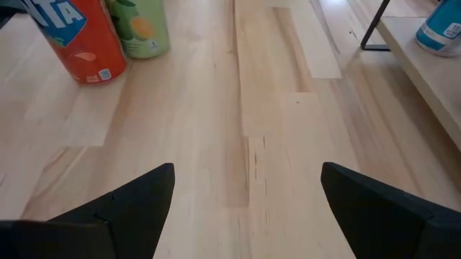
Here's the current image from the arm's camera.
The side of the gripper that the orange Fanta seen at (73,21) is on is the left.
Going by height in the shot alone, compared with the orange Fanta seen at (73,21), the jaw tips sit lower.
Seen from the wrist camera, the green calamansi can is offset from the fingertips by 11.0 centimeters left.
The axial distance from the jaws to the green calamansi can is 18.3 centimeters.
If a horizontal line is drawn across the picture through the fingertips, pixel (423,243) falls below it.
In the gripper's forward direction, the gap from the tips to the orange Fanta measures 13.2 centimeters.
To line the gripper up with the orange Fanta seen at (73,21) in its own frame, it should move 15.1 centimeters left and 7.5 centimeters up.
